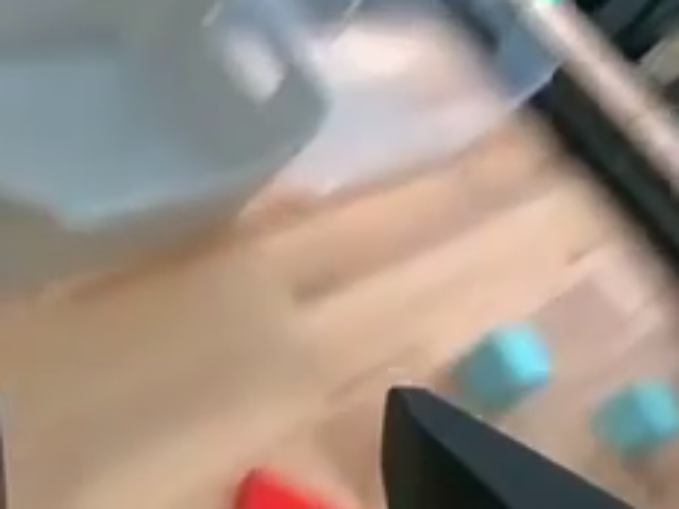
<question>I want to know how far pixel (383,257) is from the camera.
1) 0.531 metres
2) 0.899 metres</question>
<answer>1)</answer>
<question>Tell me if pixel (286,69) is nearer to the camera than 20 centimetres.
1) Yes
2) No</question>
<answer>2)</answer>
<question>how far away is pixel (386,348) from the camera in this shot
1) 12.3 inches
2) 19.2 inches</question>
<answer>2)</answer>
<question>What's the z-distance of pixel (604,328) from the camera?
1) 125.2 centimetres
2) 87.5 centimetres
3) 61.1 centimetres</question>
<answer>3)</answer>
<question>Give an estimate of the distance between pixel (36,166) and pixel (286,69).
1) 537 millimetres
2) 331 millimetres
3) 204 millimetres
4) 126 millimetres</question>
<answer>4)</answer>
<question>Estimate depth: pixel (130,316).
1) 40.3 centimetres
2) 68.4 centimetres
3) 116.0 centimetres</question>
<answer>1)</answer>
